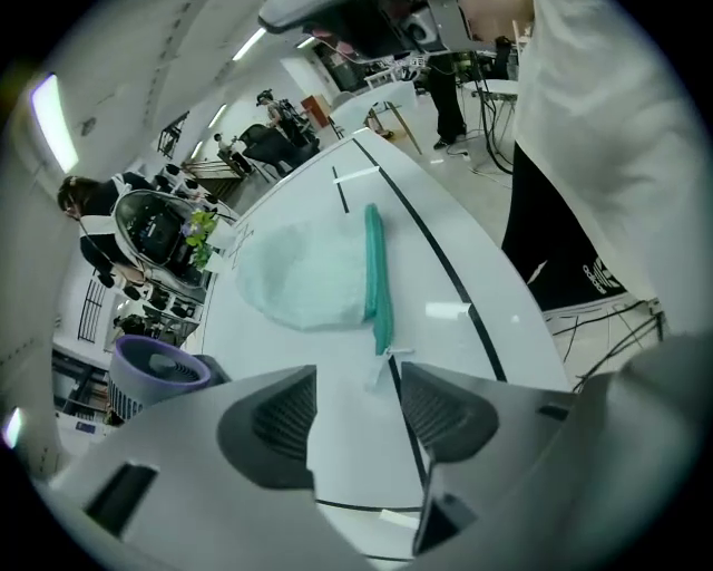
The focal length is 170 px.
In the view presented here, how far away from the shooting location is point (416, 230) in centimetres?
17.0

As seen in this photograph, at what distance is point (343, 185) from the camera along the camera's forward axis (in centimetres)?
26.5

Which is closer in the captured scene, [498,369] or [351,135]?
[498,369]

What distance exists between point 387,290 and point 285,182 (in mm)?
460

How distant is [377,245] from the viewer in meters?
0.17

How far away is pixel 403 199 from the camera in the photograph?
193 mm

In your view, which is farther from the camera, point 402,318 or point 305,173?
point 305,173

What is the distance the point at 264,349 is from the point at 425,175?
0.32 metres

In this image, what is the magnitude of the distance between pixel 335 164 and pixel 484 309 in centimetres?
37.5

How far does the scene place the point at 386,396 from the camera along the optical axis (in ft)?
0.40

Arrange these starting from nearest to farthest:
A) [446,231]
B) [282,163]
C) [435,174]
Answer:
1. [446,231]
2. [435,174]
3. [282,163]

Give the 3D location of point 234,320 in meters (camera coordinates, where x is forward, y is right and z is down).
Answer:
(0.262, -0.223, 0.066)

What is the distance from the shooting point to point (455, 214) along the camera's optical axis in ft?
0.51

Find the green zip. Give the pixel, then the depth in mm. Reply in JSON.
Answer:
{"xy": [377, 278], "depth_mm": 160}

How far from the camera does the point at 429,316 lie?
0.13 meters

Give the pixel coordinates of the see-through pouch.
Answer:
(298, 278)

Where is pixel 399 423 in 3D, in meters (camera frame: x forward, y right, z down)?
(0.109, 0.033, 0.110)

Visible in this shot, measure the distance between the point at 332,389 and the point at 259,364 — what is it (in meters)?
0.12

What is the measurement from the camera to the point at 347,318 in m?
0.17

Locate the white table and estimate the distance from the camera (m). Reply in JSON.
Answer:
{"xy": [447, 280], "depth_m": 0.138}
